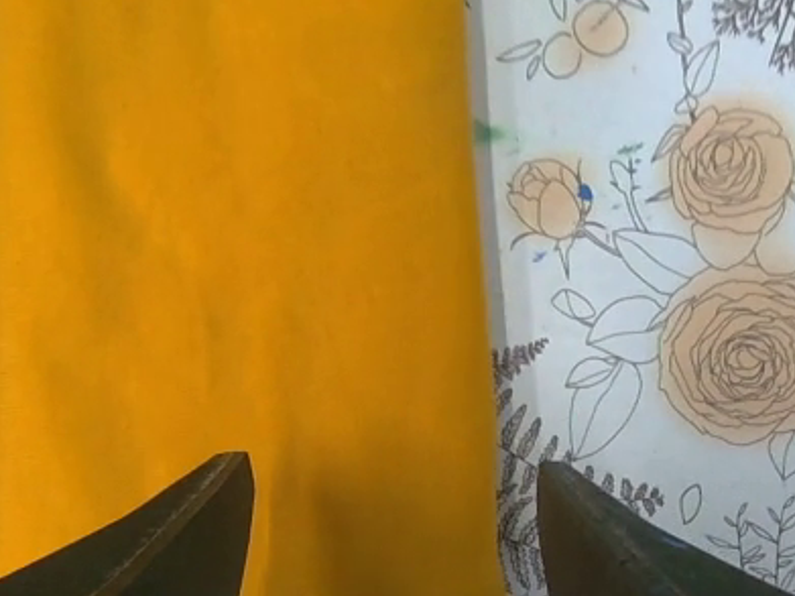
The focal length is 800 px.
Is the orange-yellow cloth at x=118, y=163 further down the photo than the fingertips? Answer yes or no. No.
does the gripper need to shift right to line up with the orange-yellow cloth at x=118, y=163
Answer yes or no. No.
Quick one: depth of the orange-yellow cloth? 0.186 meters.
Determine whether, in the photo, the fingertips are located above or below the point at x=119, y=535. Above.
